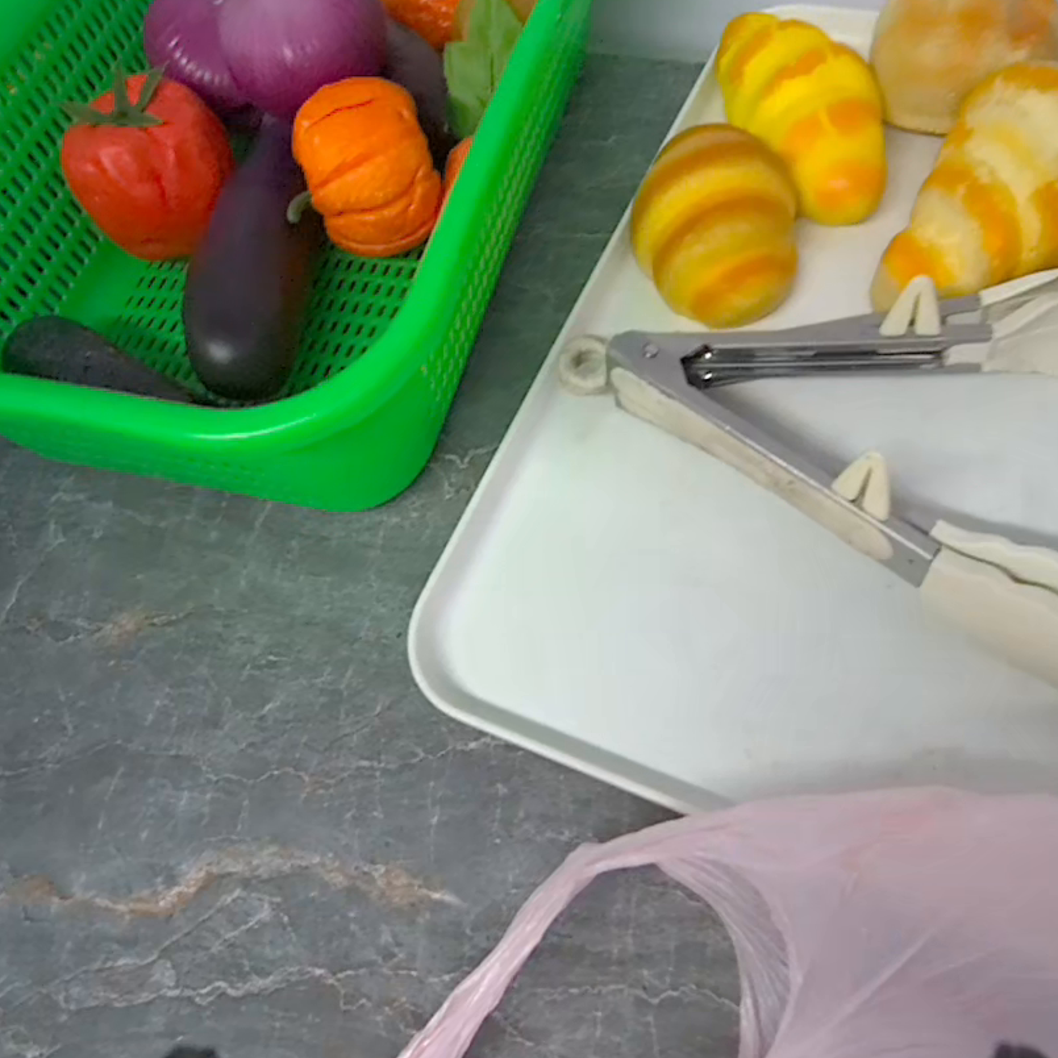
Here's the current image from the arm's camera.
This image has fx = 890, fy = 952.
[request] If the orange pumpkin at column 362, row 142 is going to bump into the red tomato at column 142, row 158 by moving sideways, it has to move which way in the picture, left or right?
Options: right | left
[reply] left
[request] Would a coin placed midway between the red tomato at column 142, row 158 and the orange pumpkin be on the left of the orange pumpkin in the photo?
Options: no | yes
[reply] yes
[request] A caption banner slides in from one edge of the photo. From which edge, top or bottom, must it come to cover the dark purple eggplant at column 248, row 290 before the purple onion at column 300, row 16?
Options: top | bottom
[reply] bottom
